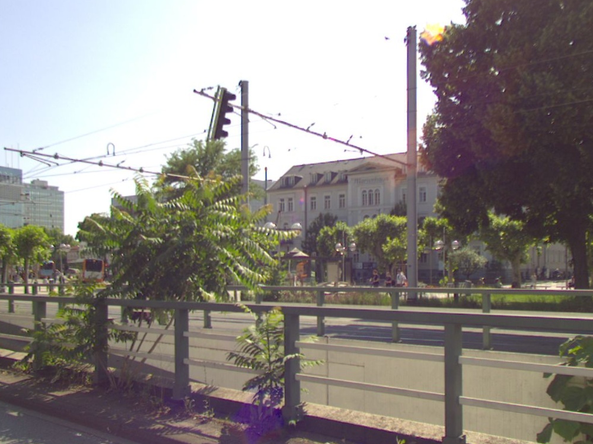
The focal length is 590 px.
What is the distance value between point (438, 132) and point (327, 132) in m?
8.18

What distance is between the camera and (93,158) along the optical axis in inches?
838

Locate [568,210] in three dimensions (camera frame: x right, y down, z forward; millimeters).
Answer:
(10493, -394, 23706)

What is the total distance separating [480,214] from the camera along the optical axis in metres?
27.3

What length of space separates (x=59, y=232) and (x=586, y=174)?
129 ft

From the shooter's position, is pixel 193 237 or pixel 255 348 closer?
pixel 193 237

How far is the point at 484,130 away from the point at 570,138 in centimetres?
290

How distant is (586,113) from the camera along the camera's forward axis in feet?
64.0

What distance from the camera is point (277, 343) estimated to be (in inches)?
426

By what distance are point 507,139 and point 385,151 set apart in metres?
4.21

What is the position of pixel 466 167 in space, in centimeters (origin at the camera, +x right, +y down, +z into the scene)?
(653, -204, 2351)

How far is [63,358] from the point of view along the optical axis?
47.7 ft

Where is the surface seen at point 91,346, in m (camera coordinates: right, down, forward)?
(-5.21, 3.06, 14.57)

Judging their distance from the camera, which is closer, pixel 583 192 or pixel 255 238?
pixel 255 238

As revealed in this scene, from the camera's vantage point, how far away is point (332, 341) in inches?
397

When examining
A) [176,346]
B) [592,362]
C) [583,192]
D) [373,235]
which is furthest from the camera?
[373,235]

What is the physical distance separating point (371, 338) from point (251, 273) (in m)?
3.32

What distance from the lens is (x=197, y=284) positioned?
719 centimetres

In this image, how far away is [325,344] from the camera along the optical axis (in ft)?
33.5

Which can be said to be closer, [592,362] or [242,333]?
[592,362]

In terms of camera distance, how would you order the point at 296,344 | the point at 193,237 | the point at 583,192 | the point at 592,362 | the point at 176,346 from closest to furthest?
the point at 193,237
the point at 592,362
the point at 296,344
the point at 176,346
the point at 583,192

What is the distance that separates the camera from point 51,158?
1991cm

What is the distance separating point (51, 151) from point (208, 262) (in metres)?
15.4
